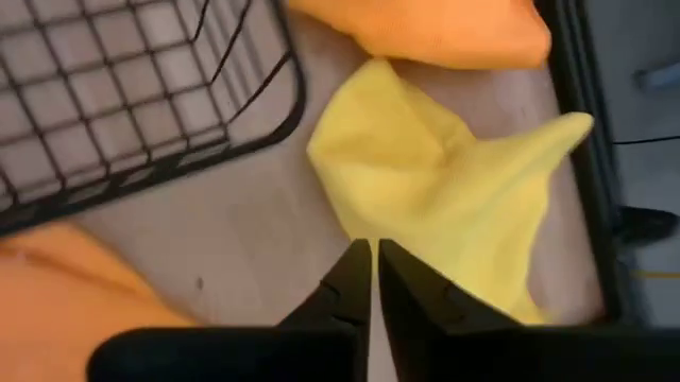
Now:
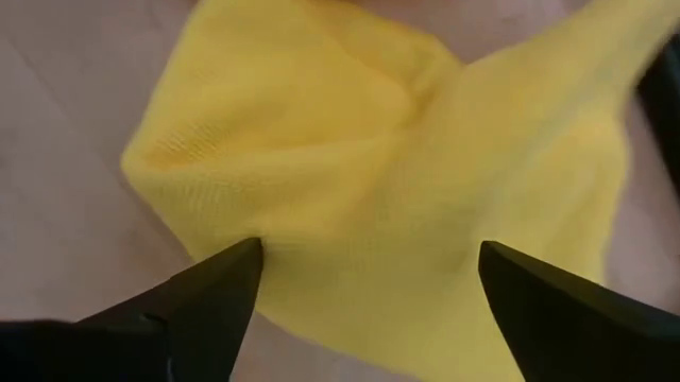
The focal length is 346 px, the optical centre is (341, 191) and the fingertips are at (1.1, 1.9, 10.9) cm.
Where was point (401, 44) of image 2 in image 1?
[443, 119]
